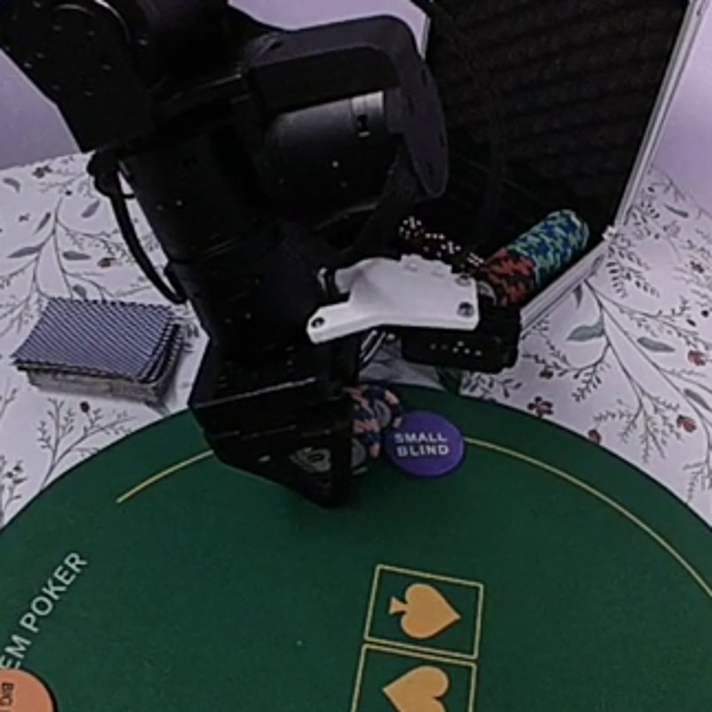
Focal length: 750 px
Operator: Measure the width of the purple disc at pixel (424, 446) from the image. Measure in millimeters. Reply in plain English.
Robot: The width across the purple disc at pixel (424, 446) works out to 42 mm.
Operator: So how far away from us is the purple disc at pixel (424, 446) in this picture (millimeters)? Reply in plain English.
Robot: The distance from the camera to the purple disc at pixel (424, 446) is 428 mm.
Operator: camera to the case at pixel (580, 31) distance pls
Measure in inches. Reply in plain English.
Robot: The distance between the lens and the case at pixel (580, 31) is 17.9 in.
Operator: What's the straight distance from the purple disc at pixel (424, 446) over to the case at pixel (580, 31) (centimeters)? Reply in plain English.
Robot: The segment joining the purple disc at pixel (424, 446) and the case at pixel (580, 31) has a length of 30.7 cm.
